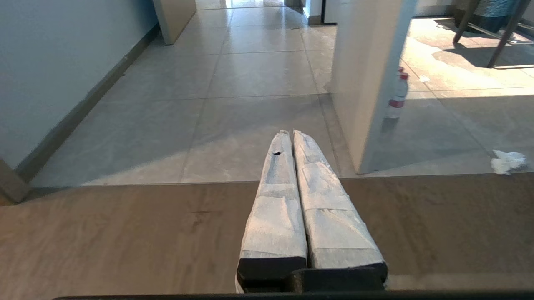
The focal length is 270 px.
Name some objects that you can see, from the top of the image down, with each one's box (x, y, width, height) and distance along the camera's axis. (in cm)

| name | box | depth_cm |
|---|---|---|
| white door | [331, 0, 85, 173] | 80.4 |
| plastic bottle | [386, 72, 23, 47] | 121.3 |
| crumpled white tissue | [491, 150, 35, 25] | 99.7 |

